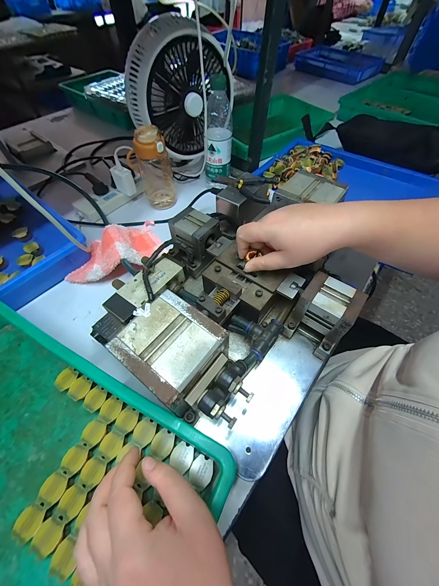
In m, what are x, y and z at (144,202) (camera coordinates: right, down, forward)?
(-0.193, -0.232, 0.597)

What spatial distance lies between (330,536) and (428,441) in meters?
0.147

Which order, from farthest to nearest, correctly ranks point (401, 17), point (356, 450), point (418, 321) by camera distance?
1. point (401, 17)
2. point (418, 321)
3. point (356, 450)

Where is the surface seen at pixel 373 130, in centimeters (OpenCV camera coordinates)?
(39.8, -41.7, 59.9)

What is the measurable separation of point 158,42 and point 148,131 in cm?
14.7

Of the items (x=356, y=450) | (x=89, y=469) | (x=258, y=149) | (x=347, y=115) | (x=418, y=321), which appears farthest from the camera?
(x=418, y=321)

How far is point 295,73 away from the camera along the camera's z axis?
110.7 cm

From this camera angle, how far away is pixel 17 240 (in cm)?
50.6

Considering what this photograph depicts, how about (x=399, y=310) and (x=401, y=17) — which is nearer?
(x=399, y=310)

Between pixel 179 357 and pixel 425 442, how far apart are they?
7.73 inches

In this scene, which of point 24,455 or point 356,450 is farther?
point 24,455

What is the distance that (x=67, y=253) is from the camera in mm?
423

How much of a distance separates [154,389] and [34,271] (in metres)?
0.340

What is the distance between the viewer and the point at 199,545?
16.4 centimetres

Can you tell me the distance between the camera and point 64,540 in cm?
23.9

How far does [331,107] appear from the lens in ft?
3.611

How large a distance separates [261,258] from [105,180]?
0.659 meters

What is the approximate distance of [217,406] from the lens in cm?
23.8

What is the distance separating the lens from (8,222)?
530 millimetres

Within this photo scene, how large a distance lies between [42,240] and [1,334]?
0.756 feet

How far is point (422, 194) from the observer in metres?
0.595

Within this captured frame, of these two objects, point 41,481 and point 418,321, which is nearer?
point 41,481

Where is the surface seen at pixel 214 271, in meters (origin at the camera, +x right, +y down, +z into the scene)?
(-0.007, -0.031, 0.339)
